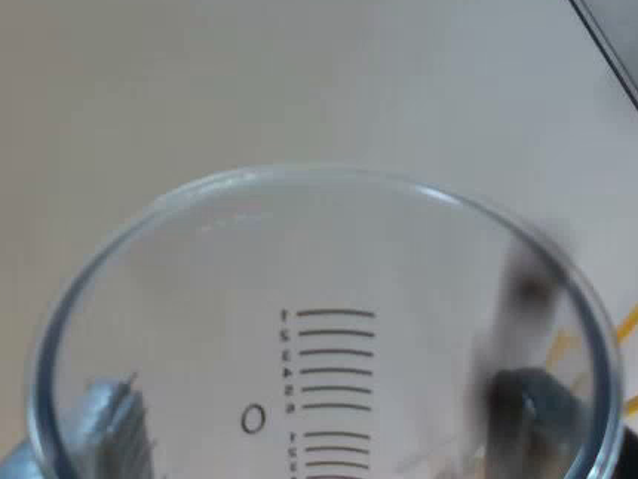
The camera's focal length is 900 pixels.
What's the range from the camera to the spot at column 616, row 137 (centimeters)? 87.6 cm
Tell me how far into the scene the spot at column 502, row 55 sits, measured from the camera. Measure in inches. 33.2 in
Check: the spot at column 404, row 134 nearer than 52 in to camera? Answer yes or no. Yes
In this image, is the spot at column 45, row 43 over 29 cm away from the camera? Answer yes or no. Yes
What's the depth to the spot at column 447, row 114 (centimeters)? 82.5 cm
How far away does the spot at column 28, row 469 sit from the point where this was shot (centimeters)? 9.0 cm
